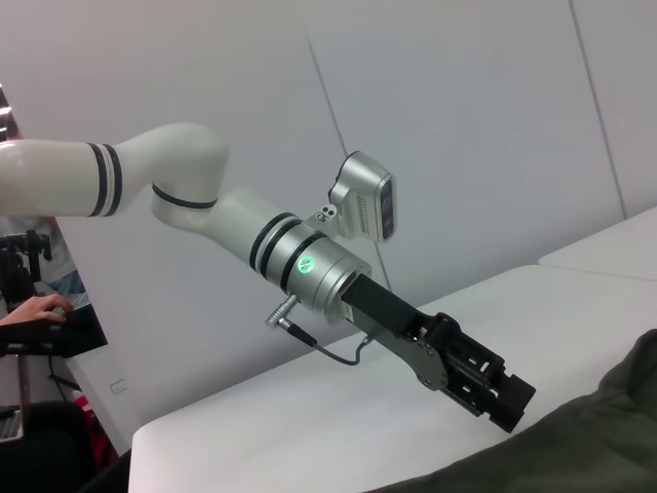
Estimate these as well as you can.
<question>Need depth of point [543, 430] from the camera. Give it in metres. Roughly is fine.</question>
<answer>0.43 metres</answer>
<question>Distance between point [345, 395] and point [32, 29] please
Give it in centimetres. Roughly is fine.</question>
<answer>60 centimetres</answer>
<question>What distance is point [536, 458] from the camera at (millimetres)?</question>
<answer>401 millimetres</answer>
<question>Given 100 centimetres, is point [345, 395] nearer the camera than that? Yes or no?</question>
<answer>yes</answer>
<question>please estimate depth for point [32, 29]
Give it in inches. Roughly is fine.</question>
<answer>31 inches</answer>
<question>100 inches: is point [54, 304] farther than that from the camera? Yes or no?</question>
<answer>no</answer>
